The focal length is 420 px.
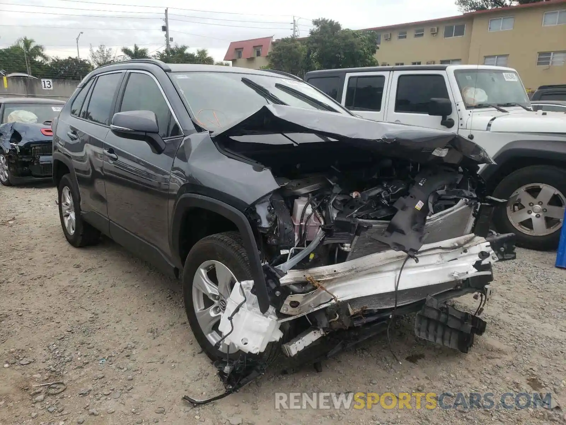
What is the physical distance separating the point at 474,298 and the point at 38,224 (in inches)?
226

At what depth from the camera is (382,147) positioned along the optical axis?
232 centimetres

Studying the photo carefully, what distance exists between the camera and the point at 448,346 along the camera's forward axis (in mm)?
2701

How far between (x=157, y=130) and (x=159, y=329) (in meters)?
1.49

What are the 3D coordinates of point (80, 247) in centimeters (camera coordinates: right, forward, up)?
(-235, 489, -41)

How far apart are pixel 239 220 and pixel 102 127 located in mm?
2327

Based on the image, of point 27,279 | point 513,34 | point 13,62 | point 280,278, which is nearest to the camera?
point 280,278

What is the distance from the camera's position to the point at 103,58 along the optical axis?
166 ft

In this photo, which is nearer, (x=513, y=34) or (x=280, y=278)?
(x=280, y=278)

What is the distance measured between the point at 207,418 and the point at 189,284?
831 millimetres

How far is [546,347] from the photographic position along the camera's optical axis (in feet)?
9.83

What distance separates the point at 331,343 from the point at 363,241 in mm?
693

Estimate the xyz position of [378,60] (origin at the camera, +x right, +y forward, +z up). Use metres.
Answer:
(7.16, 31.70, 11.41)

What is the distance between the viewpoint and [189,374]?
268 cm

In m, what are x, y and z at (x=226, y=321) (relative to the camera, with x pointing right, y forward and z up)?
(-0.30, 2.26, -0.58)

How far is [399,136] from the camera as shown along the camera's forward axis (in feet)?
7.43

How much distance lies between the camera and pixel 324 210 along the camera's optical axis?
95.3 inches

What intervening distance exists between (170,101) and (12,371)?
6.84 feet

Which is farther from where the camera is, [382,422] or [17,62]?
[17,62]

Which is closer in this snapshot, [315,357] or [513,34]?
[315,357]

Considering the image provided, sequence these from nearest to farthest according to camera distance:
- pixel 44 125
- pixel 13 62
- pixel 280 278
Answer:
pixel 280 278, pixel 44 125, pixel 13 62

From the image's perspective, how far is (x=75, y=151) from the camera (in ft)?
14.1

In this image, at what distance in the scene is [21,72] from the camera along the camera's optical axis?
105 ft
